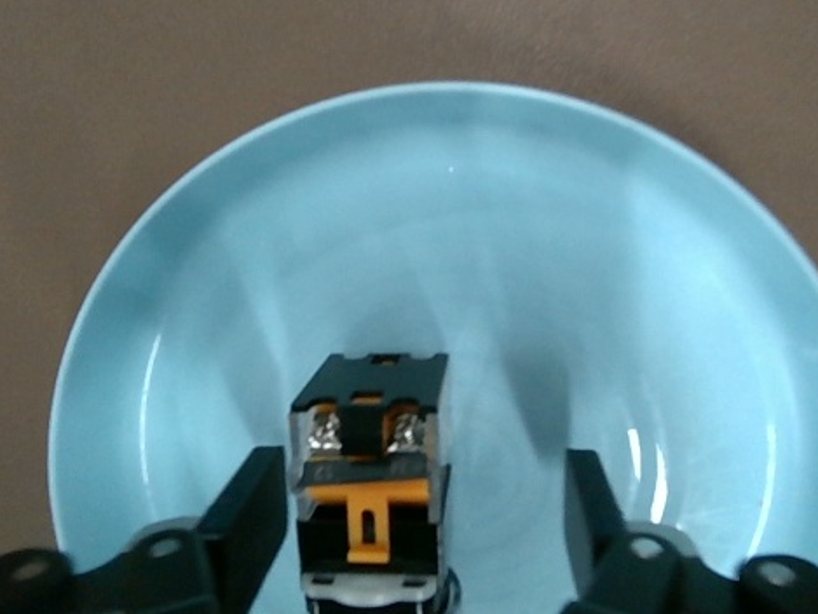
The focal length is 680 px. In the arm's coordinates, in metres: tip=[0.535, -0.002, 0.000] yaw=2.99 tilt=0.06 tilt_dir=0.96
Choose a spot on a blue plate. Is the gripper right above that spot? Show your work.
Blue plate: at (621, 307)
Spot straight below the gripper: (423, 502)
Error right in the image ≈ 0.048 m
Error up in the image ≈ 0.048 m
Image right, in the arm's axes = (cos(yaw), sin(yaw)) = (cos(2.99), sin(2.99)) = (-0.989, 0.151)
Image up, in the arm's axes = (-sin(yaw), cos(yaw)) = (-0.151, -0.989)
Move = error right · image right + error up · image up = 0.048 · (-0.989, 0.151) + 0.048 · (-0.151, -0.989) = (-0.055, -0.040) m
Goal = tip + move = (0.535, -0.002) + (-0.055, -0.040) = (0.480, -0.042) m
Length of the move = √((-0.055)² + (-0.040)²) = 0.068 m
Lined up (within 0.02 m)? 0.068 ≥ 0.02, so no
